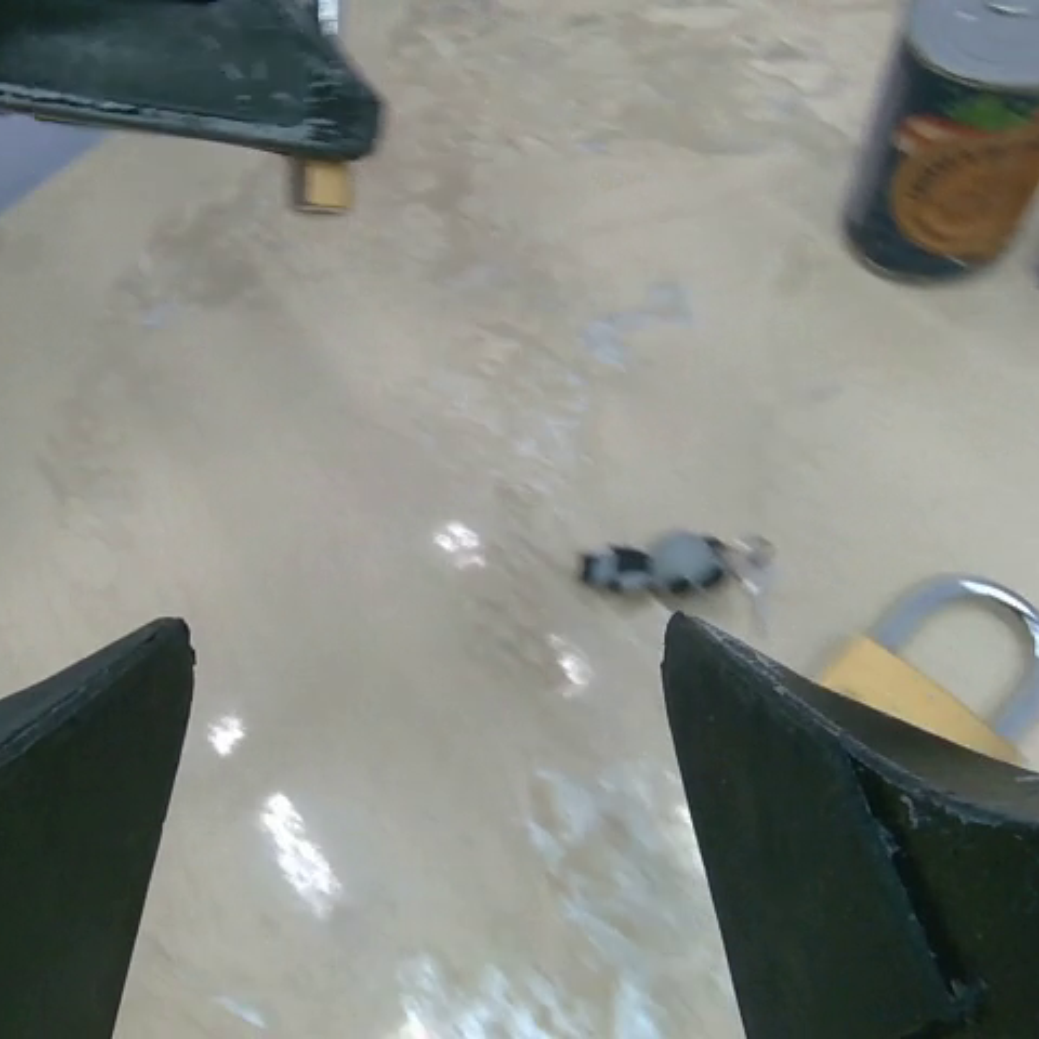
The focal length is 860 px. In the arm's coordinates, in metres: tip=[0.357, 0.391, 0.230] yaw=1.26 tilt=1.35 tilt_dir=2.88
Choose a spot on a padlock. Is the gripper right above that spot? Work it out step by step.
Padlock: at (871, 672)
Going straight down, the gripper lands at: (546, 815)
Offset right in the image: about 0.124 m
Offset up in the image: about 0.043 m
Image right, in the arm's axes = (cos(yaw), sin(yaw)) = (cos(1.26), sin(1.26)) = (0.306, 0.952)
Image up, in the arm's axes = (-sin(yaw), cos(yaw)) = (-0.952, 0.306)
Move = offset right * image right + offset up * image up = 0.124 * (0.306, 0.952) + 0.043 * (-0.952, 0.306) = (-0.003, 0.131) m
Target = tip + move = (0.357, 0.391) + (-0.003, 0.131) = (0.354, 0.522) m
Distance to move = sqrt((-0.003)^2 + 0.131^2) = 0.131 m
Lined up (within 0.02 m)? 0.131 >= 0.02, so no
